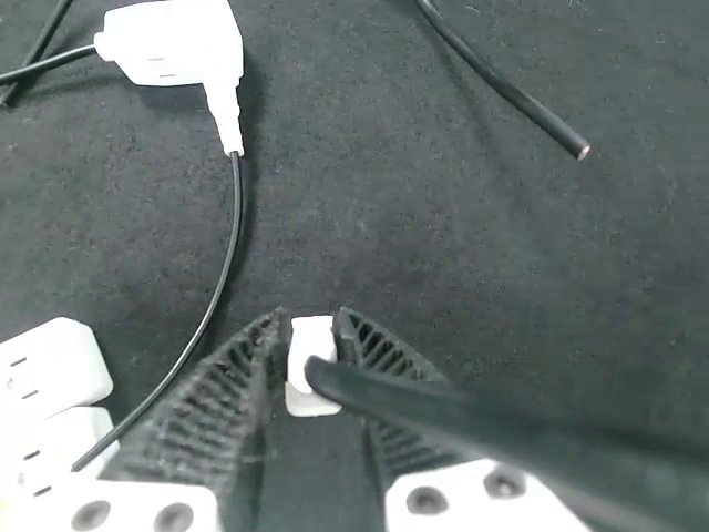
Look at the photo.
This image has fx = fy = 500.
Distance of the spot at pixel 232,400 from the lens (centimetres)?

10.1

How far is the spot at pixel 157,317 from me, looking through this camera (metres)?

0.190

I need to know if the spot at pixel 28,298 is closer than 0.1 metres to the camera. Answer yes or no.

no

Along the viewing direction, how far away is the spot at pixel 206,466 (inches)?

3.4

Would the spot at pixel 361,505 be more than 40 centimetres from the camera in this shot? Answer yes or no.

no

